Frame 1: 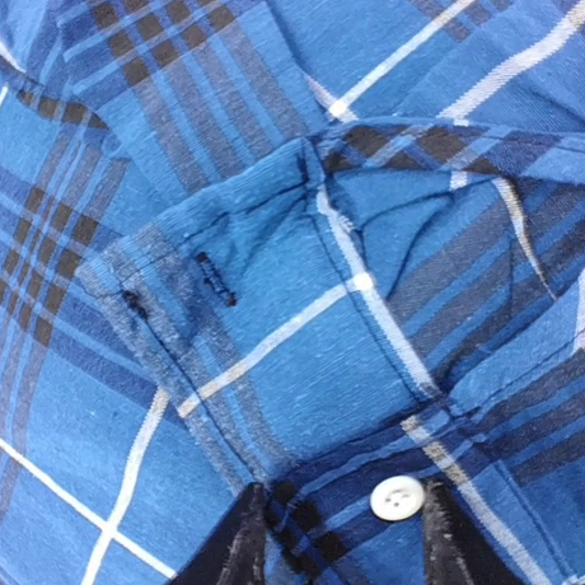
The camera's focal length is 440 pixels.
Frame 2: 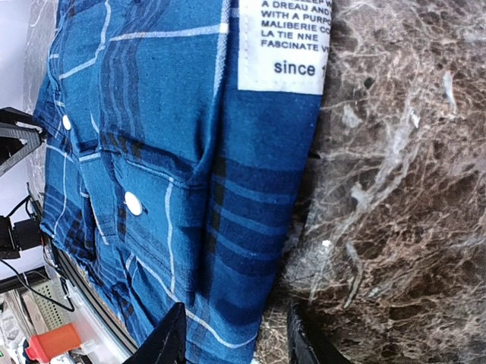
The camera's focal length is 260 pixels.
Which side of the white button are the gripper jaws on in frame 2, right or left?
Right
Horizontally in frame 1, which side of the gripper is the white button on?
Right
